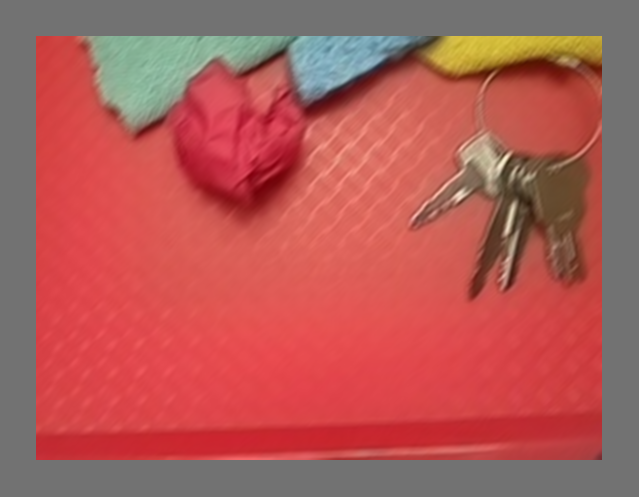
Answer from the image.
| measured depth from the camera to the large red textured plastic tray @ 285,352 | 28 cm |
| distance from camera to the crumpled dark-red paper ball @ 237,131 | 26 cm |
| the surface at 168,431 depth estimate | 27 cm |
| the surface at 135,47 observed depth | 29 cm |
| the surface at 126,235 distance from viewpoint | 28 cm |
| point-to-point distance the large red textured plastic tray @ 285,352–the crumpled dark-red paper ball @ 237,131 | 9 cm |
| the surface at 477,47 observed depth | 28 cm |
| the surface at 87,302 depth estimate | 28 cm |
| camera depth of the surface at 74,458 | 26 cm |
